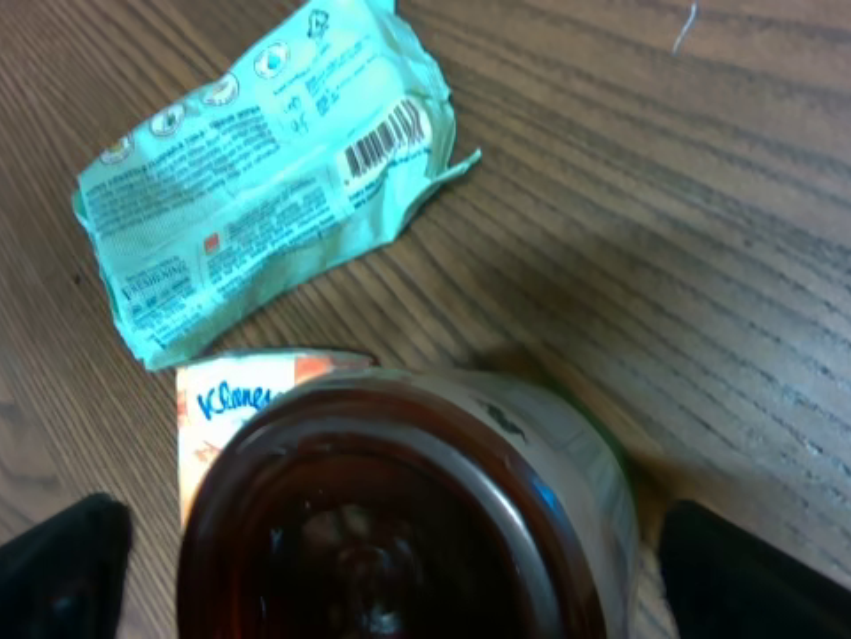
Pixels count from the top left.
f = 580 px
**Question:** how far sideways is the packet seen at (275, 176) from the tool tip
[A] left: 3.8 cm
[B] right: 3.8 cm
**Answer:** A

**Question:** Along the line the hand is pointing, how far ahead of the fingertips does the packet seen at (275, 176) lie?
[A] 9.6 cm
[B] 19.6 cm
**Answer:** A

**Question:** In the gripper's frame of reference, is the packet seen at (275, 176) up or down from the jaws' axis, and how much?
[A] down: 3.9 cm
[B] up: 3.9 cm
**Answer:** B

